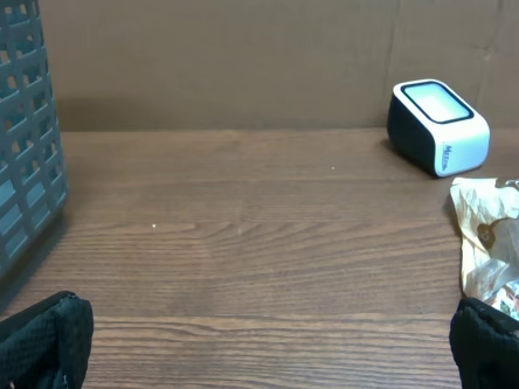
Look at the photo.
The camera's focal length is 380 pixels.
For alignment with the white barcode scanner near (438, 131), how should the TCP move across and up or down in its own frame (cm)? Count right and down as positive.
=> +21, +8
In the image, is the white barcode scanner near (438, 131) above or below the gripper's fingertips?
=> above
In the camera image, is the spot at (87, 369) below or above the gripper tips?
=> below
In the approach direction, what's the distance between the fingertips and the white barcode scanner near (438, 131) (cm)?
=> 36
